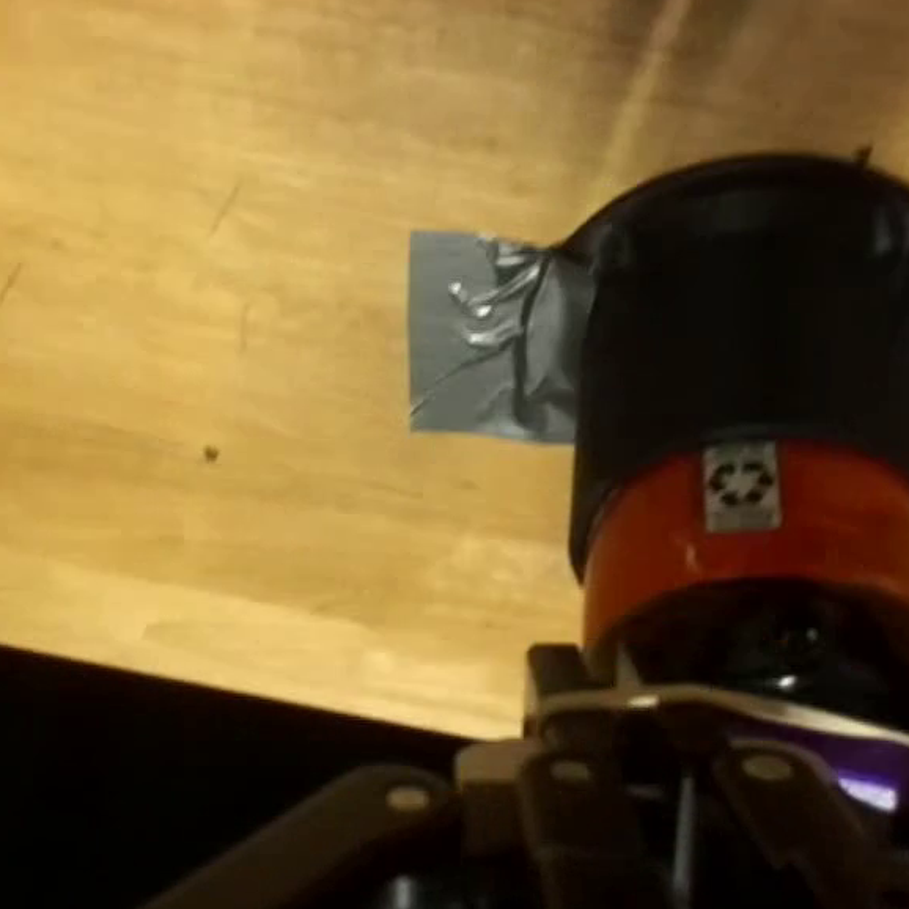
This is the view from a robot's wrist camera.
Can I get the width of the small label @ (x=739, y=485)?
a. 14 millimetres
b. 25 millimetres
a. 14 millimetres
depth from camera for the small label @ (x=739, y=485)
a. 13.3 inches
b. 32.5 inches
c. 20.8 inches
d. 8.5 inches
d. 8.5 inches
